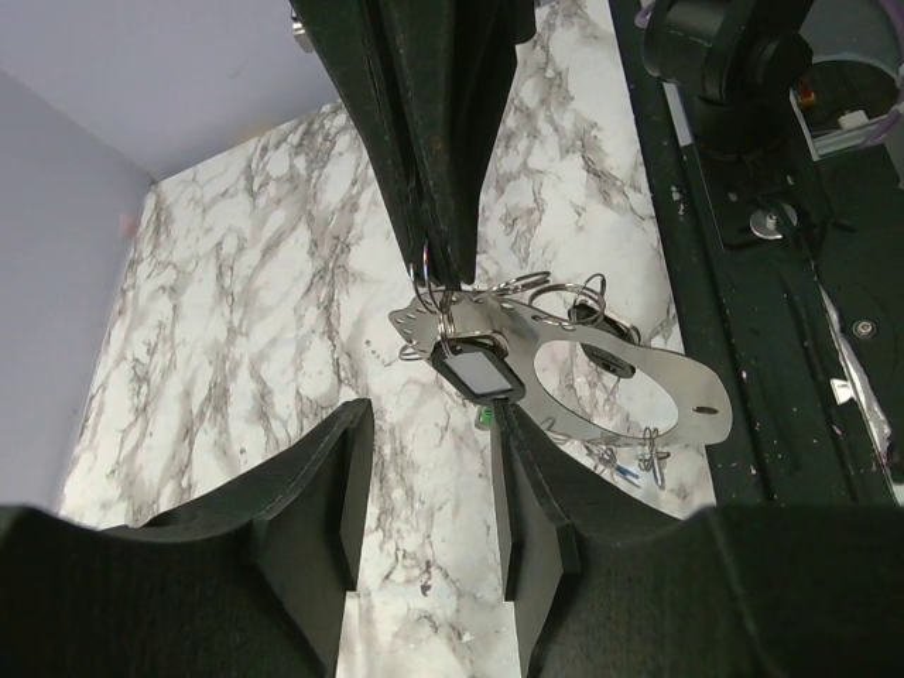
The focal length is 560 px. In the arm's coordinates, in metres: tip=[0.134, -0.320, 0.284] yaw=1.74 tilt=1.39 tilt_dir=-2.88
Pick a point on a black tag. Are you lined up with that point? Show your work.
Black tag: pixel (482, 375)
Where the gripper would land, going straight down: (628, 548)
Offset right in the image ≈ 0.002 m
Offset up in the image ≈ 0.025 m
Image right, in the arm's axes = (cos(yaw), sin(yaw)) = (cos(1.74), sin(1.74)) = (-0.168, 0.986)
Image up, in the arm's axes = (-sin(yaw), cos(yaw)) = (-0.986, -0.168)
Move = offset right × image right + offset up × image up = 0.002 × (-0.168, 0.986) + 0.025 × (-0.986, -0.168) = (-0.025, -0.002) m
Target = tip + move = (0.134, -0.320) + (-0.025, -0.002) = (0.109, -0.322) m
Length of the move = √((-0.025)² + (-0.002)²) = 0.025 m
Lined up (within 0.02 m)? 0.025 ≥ 0.02, so no
